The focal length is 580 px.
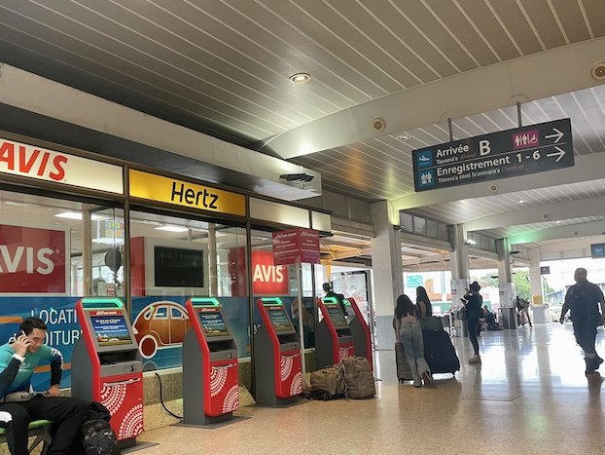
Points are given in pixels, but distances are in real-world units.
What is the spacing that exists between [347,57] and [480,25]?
1.26 m

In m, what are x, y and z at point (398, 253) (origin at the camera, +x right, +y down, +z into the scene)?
(2.19, 0.61, 13.39)

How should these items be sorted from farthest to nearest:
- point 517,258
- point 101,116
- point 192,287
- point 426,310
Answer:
1. point 517,258
2. point 426,310
3. point 192,287
4. point 101,116

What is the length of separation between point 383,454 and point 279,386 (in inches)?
103

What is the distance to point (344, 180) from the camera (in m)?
10.9

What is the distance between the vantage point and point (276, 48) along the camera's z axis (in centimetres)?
547

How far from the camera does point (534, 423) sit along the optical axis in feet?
16.6

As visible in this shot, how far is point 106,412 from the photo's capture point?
4.43 metres

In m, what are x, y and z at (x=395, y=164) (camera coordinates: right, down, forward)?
(1.58, -1.08, 10.05)

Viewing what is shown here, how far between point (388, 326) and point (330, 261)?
439 cm

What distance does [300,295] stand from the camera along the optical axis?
783cm

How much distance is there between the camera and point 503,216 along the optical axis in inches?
663

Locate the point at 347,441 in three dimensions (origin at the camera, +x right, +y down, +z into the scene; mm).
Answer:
(373, 1763, 4739)

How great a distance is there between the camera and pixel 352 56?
18.9 ft

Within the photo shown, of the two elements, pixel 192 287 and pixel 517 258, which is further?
pixel 517 258

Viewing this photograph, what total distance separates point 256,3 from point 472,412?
14.0 feet

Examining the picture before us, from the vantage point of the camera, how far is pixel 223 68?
5.82 meters

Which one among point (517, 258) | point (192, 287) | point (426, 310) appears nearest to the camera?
point (192, 287)

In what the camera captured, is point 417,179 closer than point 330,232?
Yes

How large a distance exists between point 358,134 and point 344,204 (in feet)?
16.5

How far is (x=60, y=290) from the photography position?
546 centimetres

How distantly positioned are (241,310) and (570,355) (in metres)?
6.71
